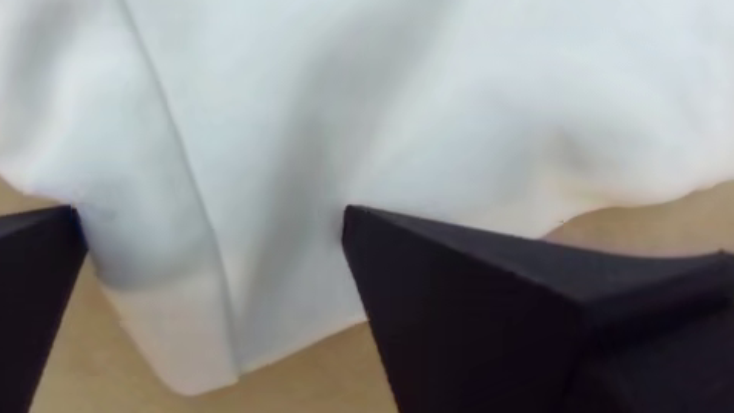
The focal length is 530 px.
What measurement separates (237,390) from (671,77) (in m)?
0.147

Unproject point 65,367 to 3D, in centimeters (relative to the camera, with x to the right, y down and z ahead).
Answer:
(-8.1, 5.1, 12.9)

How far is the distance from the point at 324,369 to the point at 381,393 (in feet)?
0.070

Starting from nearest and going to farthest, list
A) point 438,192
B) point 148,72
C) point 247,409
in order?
1. point 148,72
2. point 438,192
3. point 247,409

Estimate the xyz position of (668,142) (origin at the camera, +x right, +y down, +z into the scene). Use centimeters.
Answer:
(8.4, -1.2, 12.8)

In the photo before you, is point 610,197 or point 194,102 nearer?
point 194,102

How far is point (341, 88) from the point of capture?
10.8cm

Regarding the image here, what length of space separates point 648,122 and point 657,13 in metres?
0.029

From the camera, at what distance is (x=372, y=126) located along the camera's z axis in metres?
0.112

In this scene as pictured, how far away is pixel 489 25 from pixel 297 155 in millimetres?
52

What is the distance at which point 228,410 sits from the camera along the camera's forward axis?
0.145 meters

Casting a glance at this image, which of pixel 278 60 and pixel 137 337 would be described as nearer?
pixel 278 60

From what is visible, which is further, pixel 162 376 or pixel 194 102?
pixel 162 376

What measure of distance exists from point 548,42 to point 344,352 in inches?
3.79

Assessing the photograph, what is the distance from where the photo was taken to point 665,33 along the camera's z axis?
0.405 feet

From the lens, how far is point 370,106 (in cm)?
11.1

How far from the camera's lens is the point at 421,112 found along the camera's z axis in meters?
0.114

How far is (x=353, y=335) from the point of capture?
0.145 meters

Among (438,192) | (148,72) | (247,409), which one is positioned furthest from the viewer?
(247,409)

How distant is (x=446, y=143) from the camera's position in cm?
11.7

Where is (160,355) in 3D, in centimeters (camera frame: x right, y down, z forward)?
(-5.0, 4.0, 12.5)

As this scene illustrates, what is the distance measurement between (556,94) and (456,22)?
0.098 feet

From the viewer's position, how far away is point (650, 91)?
12.4 centimetres
